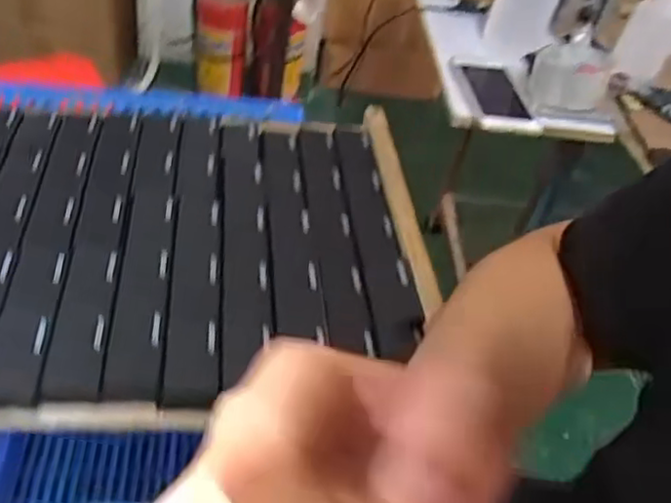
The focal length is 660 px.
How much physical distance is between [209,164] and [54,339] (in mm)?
247

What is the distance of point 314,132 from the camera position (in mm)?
751

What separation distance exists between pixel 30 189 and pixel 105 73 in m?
1.502

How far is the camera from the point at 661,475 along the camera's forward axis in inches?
13.14

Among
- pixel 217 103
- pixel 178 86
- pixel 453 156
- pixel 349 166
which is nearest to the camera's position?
pixel 349 166

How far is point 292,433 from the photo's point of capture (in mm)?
180

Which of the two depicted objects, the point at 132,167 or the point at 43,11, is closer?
the point at 132,167

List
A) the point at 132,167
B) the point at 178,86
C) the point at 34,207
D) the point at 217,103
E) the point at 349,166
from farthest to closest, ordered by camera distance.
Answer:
1. the point at 178,86
2. the point at 217,103
3. the point at 349,166
4. the point at 132,167
5. the point at 34,207

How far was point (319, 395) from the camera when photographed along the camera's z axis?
0.195 meters

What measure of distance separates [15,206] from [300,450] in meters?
0.504

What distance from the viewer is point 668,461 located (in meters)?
0.335

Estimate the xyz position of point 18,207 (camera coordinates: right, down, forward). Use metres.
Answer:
(-0.290, -0.041, 0.574)

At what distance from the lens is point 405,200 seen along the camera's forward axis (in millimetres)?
662

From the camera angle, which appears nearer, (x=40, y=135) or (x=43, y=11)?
(x=40, y=135)

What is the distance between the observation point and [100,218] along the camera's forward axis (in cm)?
58.8

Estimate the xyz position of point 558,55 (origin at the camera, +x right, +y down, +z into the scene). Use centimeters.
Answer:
(27.9, -25.3, 85.0)

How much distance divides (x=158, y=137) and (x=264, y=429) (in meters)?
0.547

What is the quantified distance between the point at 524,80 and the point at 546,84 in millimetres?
92

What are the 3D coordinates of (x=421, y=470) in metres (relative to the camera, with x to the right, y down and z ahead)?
(0.020, 0.052, 0.171)

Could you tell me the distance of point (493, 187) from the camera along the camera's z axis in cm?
159.0

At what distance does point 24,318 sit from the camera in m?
0.490

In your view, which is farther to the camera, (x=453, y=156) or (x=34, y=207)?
(x=453, y=156)

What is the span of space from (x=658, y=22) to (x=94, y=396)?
765mm
